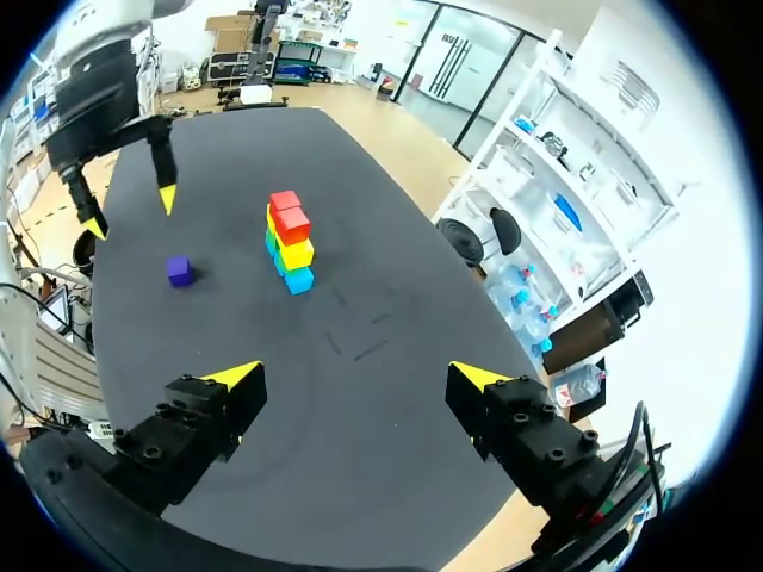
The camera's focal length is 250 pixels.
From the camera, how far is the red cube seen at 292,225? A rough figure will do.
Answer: 10 inches.
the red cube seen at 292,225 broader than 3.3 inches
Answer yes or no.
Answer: No.
